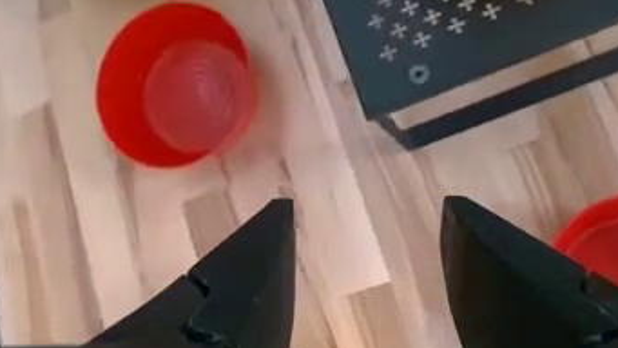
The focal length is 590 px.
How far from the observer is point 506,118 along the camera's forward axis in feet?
1.29

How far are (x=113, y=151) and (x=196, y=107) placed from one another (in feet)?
0.26

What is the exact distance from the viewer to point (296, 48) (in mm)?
437

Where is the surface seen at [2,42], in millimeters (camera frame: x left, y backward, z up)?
(269, -509, 115)

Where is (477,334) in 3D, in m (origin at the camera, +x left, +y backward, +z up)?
(-0.025, -0.088, -0.023)

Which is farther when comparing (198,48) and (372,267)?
(198,48)

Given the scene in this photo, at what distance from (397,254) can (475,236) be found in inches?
12.81

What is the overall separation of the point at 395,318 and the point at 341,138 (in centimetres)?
12.9

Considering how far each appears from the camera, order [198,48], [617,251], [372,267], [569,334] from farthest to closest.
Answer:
[198,48] → [372,267] → [617,251] → [569,334]

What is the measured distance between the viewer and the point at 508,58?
0.811 ft

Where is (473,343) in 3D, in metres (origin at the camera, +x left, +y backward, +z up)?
(-0.025, -0.090, -0.025)

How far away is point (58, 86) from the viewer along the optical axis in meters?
0.49

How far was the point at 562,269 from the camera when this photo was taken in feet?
0.25

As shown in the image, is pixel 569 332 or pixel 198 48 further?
pixel 198 48

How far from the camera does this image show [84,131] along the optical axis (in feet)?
1.58

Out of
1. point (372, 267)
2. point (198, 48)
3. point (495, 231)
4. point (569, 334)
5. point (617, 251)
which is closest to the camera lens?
point (569, 334)

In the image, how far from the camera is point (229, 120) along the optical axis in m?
0.44

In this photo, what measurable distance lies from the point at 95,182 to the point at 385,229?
235 millimetres

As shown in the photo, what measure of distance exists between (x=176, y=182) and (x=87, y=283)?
107mm

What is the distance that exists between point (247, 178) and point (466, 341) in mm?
354

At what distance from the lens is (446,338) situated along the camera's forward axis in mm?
395

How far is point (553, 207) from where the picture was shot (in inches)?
15.01

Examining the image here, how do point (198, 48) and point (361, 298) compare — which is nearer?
point (361, 298)
